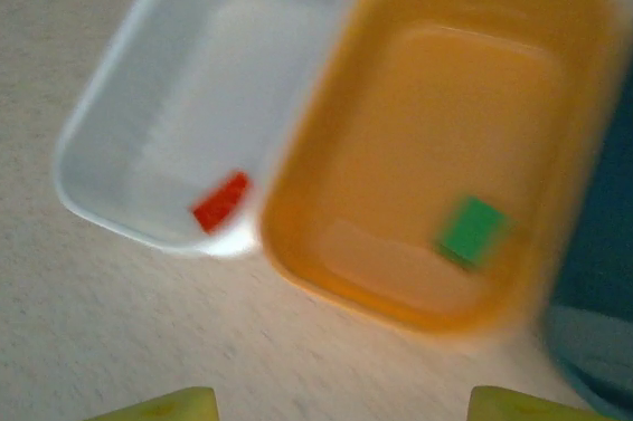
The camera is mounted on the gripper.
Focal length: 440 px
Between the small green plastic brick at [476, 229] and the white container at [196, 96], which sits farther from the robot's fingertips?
The white container.
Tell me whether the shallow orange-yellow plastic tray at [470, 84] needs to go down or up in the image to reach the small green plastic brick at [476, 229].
Down.
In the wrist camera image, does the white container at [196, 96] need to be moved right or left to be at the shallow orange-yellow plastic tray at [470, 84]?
Right.
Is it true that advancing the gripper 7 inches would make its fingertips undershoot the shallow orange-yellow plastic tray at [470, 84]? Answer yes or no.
Yes.
